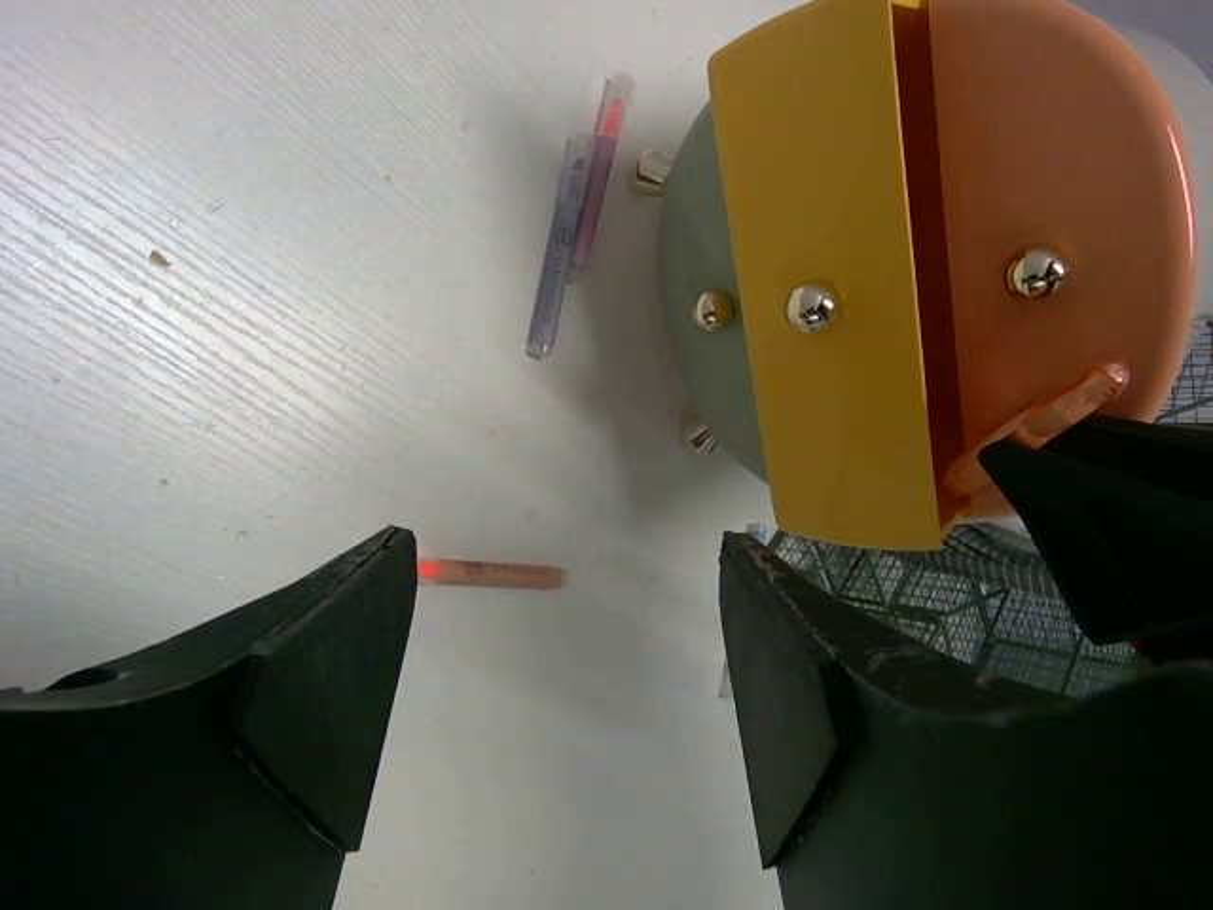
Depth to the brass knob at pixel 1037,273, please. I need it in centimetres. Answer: approx. 27.6 cm
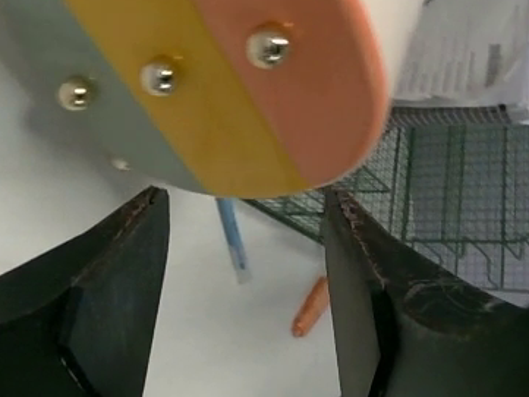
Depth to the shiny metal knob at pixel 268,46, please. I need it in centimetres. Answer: approx. 27.7 cm
